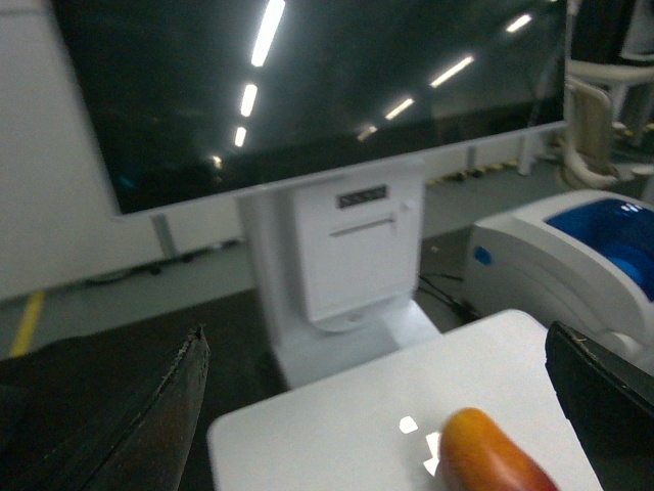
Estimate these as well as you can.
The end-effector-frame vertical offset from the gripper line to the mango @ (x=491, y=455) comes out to 18.7 cm down.
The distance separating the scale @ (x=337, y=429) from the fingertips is 28.9 cm.
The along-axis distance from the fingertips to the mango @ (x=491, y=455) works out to 9.2 cm.
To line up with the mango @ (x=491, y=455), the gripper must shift right.
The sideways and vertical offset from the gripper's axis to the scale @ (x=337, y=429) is 0.7 cm left and 24.4 cm down.
